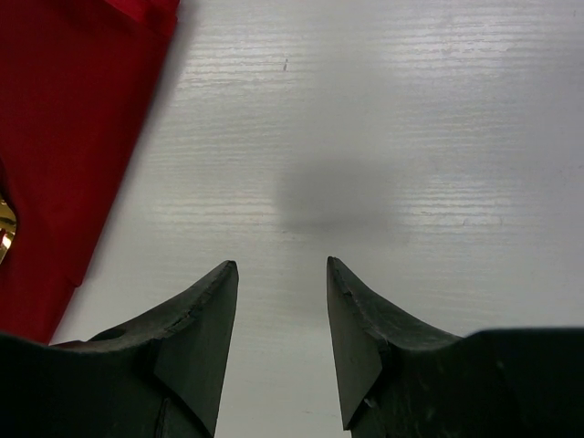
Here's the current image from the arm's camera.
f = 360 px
Question: So is the point at (x=280, y=270) further from the camera than 90 mm, would you say?
Answer: yes

Question: So is the point at (x=486, y=33) further from the camera than 200 mm, would you say?
Answer: no

Question: So is the point at (x=16, y=216) further from the camera than 100 mm, would you say?
Answer: yes

